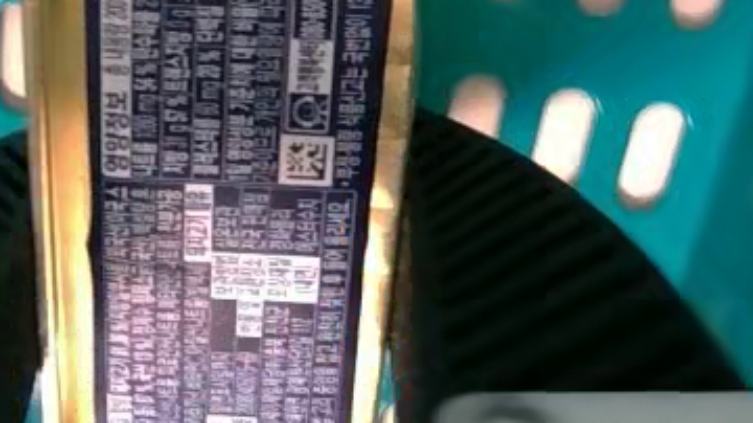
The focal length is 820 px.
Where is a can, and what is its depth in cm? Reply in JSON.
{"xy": [224, 172], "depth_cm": 10.7}
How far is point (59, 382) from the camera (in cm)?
11.4
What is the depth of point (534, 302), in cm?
8.9
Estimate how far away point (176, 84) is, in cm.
10.4
